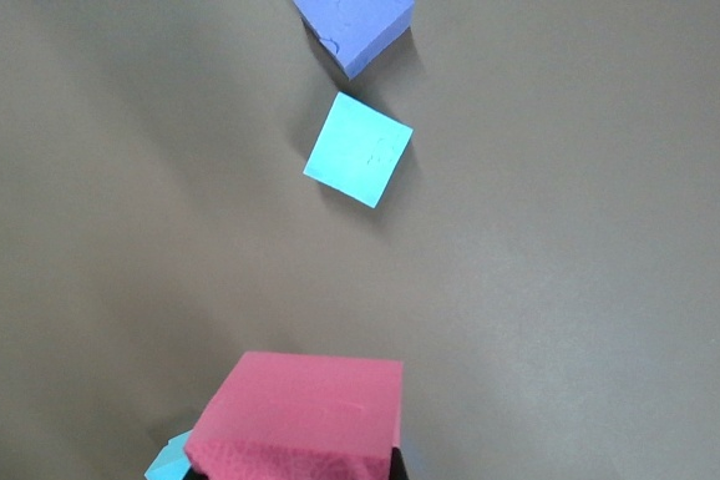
(1) If someone denied that the light blue block seen at 359,148 is nearer the camera than the dark pink block seen at 293,441, would they be wrong or right?
Solution: Right
(2) Would a camera move just long enough to touch the dark pink block seen at 293,441 be too short to touch the light blue block seen at 359,148?
Solution: Yes
